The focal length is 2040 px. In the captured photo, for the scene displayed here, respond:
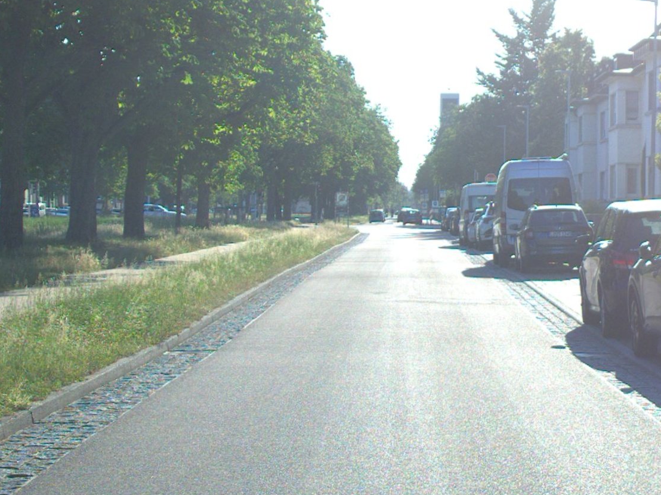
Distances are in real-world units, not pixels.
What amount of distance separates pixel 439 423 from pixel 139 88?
40745 millimetres

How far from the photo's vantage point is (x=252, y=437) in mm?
13372

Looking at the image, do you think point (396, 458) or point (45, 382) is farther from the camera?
point (45, 382)

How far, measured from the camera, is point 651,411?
15363mm

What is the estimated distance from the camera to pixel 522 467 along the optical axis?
11.7 meters

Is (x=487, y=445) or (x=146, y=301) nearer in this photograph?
(x=487, y=445)

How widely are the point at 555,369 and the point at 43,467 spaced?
26.0 feet

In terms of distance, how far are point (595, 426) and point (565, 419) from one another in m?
0.47

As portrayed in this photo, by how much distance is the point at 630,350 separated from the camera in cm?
2231

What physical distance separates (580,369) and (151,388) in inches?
170

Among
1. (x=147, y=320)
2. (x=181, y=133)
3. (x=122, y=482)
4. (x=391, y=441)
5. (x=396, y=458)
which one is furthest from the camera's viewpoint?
(x=181, y=133)

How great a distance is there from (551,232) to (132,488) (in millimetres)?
33401

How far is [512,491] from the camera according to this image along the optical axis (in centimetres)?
1067

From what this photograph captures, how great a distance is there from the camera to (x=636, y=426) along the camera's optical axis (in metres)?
14.1

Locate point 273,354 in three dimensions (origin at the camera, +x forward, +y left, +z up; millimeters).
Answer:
(21375, 592, -1104)

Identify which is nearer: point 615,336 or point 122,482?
point 122,482

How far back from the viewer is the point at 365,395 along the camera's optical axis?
53.0ft

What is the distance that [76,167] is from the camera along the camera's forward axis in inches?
2655

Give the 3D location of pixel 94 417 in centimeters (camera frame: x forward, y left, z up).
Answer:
(1493, 171, -123)

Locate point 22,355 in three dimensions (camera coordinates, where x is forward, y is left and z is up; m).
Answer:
(16.99, 2.53, -0.89)

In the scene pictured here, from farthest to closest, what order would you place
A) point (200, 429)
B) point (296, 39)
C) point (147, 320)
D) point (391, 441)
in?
point (296, 39) → point (147, 320) → point (200, 429) → point (391, 441)

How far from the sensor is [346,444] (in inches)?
502

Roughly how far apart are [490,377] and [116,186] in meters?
37.0
